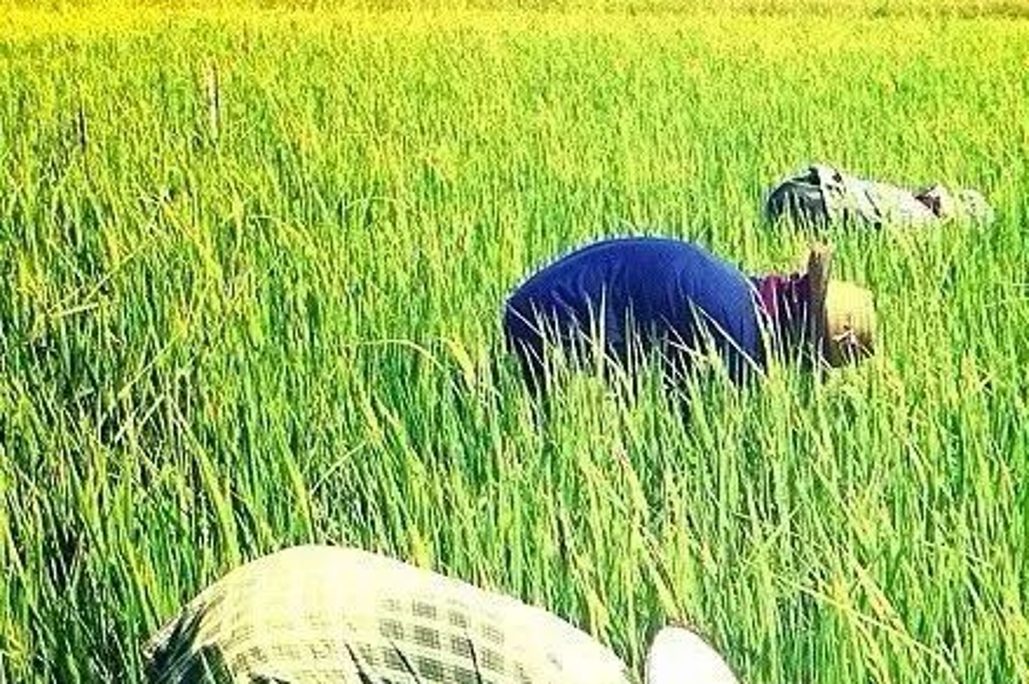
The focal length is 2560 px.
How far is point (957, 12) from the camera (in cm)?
498.3
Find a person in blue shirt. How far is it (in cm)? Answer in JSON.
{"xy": [680, 312], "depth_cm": 483.8}
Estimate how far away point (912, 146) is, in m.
5.225
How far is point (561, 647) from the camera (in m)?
3.798
